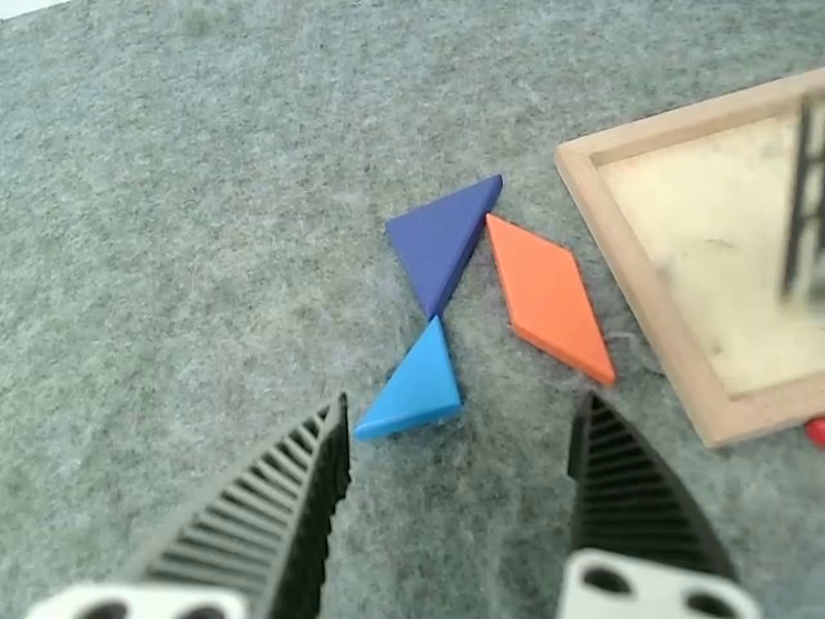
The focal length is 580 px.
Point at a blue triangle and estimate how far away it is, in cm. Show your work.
Location: (415, 388)
Edges: (392, 374), (449, 415)
Size in pixels = √((449 - 392)² + (415 - 374)²) = 70 px
True size ≈ 2.2 cm
Depth = focal length × true size / size in pixels = 580 × 2.2 / 70 = 18.2 cm
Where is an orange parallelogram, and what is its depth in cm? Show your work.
Location: (548, 297)
Edges: (508, 314), (584, 287)
Size in pixels = √((584 - 508)² + (314 - 287)²) = 81 px
True size ≈ 2.7 cm
Depth = focal length × true size / size in pixels = 580 × 2.7 / 81 = 19.3 cm
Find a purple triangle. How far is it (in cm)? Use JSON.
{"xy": [441, 235], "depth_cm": 21.2}
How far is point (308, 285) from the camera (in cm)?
21.8
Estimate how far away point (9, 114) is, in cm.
30.8
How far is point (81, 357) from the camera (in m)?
0.220
